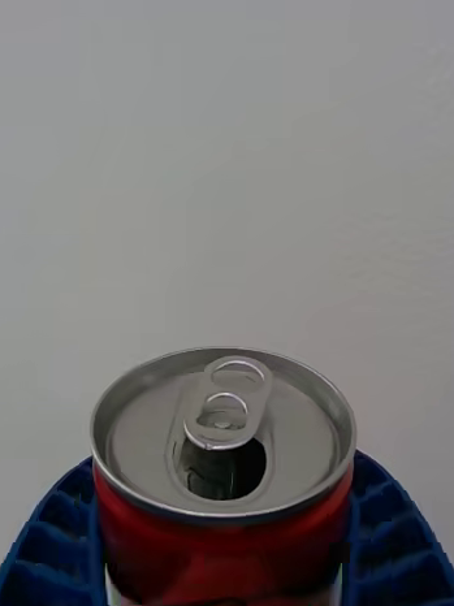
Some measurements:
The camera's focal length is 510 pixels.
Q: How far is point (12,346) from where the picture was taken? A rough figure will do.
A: 38 cm
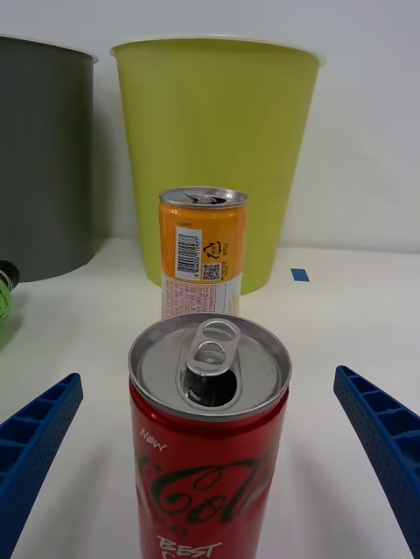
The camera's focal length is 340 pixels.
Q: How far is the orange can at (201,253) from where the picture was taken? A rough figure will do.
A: 19 cm
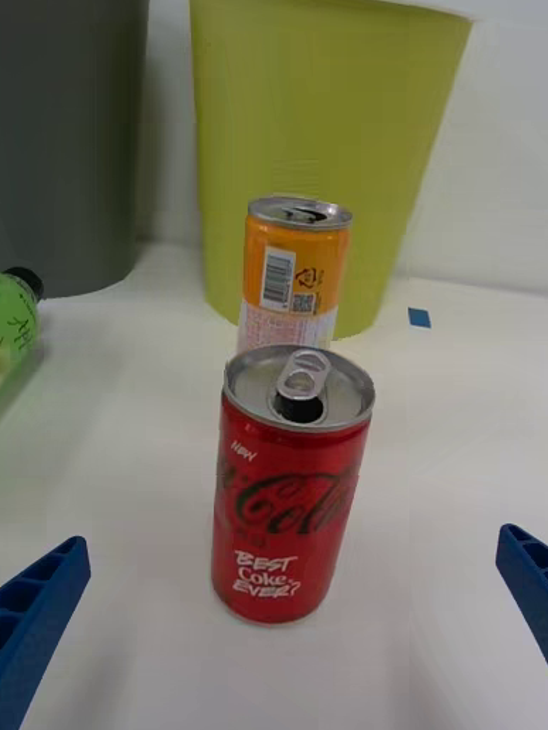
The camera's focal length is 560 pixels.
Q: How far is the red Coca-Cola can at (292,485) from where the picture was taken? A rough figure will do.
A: 18 cm
